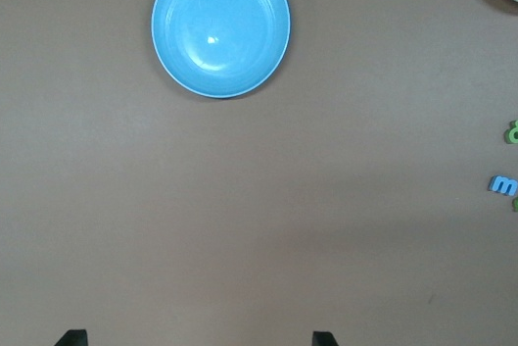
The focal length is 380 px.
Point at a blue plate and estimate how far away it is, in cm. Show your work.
Pixel: (218, 21)
Edge pixels: (152, 33), (289, 33)
Apparent size = 289 - 152 = 137 px
Real size ~ 19.8 cm
Distance = focal length * real size / apparent size = 380 * 19.8 / 137 = 54.9 cm
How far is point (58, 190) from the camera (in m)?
0.614
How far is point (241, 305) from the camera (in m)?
0.642
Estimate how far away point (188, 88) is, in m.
0.557
